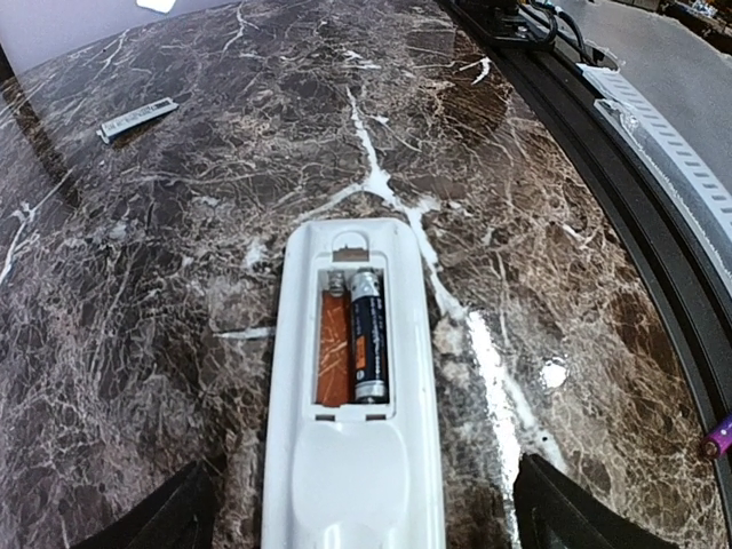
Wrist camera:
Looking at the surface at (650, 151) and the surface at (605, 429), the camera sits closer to the surface at (605, 429).
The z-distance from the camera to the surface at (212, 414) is 0.12 m.
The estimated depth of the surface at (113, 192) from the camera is 0.19 m.
